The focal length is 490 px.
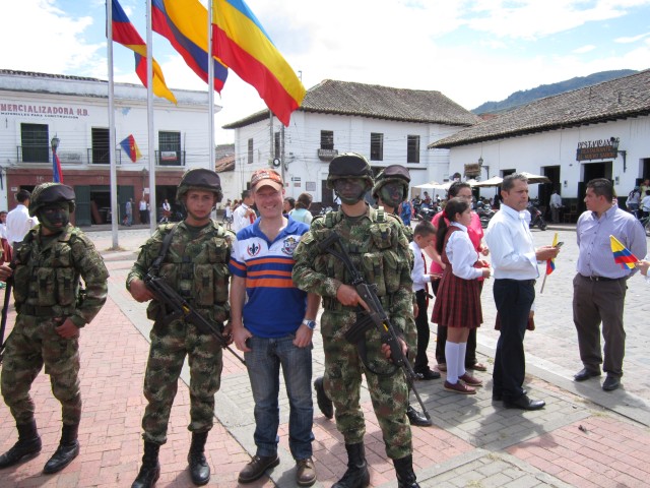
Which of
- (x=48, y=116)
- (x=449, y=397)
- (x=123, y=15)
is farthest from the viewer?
(x=48, y=116)

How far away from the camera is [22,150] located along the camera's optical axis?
2847 centimetres

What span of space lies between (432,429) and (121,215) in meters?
31.4

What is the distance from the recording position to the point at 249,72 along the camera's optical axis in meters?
8.95

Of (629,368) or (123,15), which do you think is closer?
(629,368)

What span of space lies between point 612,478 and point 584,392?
1.46 metres

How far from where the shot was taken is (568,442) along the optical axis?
11.9ft

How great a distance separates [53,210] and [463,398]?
3.69 metres

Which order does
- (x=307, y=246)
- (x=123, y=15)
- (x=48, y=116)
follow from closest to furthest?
(x=307, y=246)
(x=123, y=15)
(x=48, y=116)

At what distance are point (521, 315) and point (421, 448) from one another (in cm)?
145

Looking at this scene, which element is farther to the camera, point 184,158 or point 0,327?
point 184,158

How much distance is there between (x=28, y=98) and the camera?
28.0 metres

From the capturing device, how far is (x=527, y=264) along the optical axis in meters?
4.04

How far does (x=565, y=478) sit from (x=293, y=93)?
718 cm

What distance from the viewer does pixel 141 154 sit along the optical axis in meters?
31.5

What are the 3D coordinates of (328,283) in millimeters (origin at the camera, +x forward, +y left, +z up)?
(2832, -21, -227)

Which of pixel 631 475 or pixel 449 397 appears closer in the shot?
pixel 631 475

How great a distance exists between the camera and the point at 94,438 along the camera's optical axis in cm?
377

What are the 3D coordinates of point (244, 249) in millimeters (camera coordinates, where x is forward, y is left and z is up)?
(3117, 516, -36)

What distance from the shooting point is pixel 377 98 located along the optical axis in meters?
36.8

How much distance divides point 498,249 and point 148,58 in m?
11.1

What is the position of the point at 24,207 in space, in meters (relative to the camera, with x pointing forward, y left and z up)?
(8.79, 5.41, 0.65)

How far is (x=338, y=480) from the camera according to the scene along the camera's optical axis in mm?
3146
